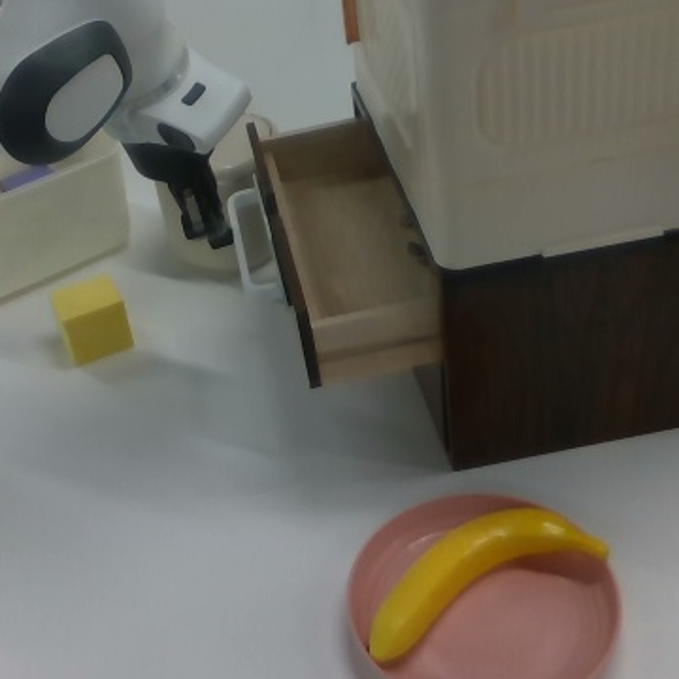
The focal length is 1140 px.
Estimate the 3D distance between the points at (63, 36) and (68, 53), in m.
0.013
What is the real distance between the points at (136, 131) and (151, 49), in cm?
6.9
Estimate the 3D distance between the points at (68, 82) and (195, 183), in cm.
20.0
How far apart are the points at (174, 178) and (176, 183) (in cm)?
0.7
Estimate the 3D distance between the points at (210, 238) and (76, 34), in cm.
29.8
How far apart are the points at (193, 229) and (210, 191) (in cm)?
4.6
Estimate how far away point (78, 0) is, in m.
0.773
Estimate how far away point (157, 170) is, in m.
0.923
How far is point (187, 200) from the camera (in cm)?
94.7
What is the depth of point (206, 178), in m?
0.962
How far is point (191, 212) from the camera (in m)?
0.947
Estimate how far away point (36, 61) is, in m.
0.759
